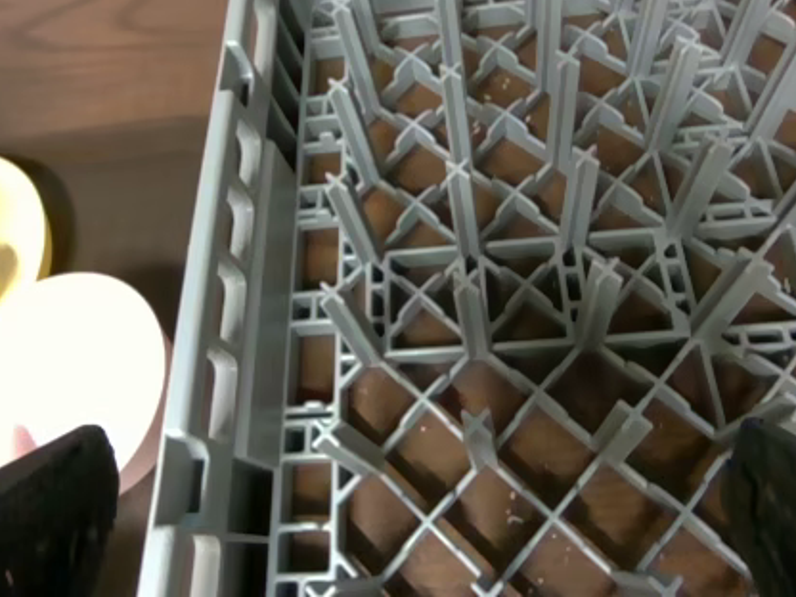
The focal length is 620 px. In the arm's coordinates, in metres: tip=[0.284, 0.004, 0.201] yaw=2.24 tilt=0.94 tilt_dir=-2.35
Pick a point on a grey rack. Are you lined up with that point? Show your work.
Grey rack: at (571, 253)
Going straight down, the gripper lands at: (488, 551)
Gap right in the picture ~ 0.051 m
Gap up in the picture ~ 0.140 m
Picture right, in the arm's axes = (cos(yaw), sin(yaw)) = (cos(2.24), sin(2.24)) = (-0.620, 0.784)
Picture up, in the arm's axes = (-sin(yaw), cos(yaw)) = (-0.784, -0.620)
Move = gap right * picture right + gap up * picture up = 0.051 * (-0.620, 0.784) + 0.140 * (-0.784, -0.620) = (-0.141, -0.047) m
Target = tip + move = (0.284, 0.004) + (-0.141, -0.047) = (0.143, -0.043) m
Length of the move = sqrt((-0.141)**2 + (-0.047)**2) = 0.149 m
Lined up (within 0.02 m)? 0.149 >= 0.02, so no
